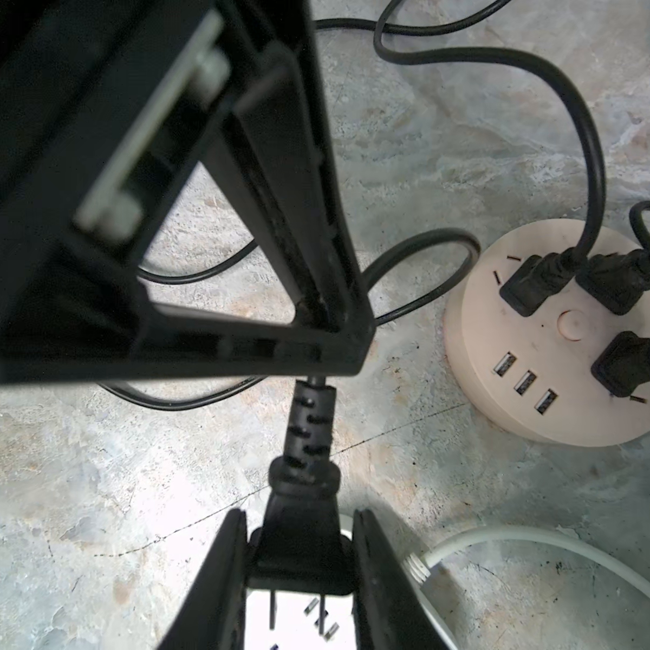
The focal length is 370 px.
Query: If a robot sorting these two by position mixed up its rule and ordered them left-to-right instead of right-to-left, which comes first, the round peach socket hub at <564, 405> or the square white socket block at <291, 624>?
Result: the square white socket block
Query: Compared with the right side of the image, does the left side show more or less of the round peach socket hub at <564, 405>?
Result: less
